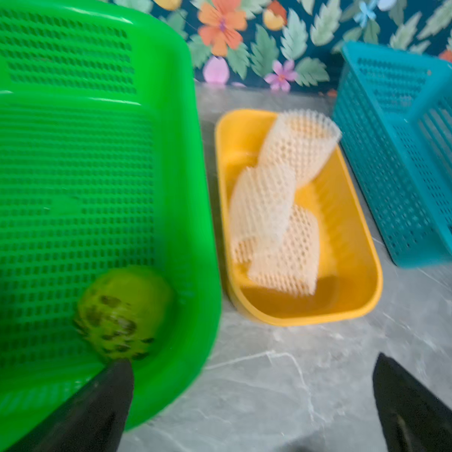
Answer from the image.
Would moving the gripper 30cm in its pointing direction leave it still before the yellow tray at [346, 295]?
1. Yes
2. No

2

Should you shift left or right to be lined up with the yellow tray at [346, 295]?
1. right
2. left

1

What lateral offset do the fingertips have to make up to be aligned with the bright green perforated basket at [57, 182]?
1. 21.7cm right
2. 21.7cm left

2

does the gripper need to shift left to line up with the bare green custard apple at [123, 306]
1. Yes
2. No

1

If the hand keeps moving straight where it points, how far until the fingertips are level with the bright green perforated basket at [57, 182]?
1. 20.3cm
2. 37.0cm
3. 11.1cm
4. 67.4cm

1

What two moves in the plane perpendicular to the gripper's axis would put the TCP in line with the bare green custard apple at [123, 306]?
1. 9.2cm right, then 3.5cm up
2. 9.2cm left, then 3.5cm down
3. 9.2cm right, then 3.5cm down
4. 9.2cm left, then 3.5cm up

2

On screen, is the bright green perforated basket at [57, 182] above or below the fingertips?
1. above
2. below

1

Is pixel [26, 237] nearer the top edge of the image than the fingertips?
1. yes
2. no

1

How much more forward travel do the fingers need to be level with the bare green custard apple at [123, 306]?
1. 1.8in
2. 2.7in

2

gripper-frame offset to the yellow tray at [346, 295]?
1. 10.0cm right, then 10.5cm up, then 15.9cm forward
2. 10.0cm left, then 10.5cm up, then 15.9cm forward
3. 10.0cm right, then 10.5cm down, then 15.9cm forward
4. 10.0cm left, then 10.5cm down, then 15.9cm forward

3

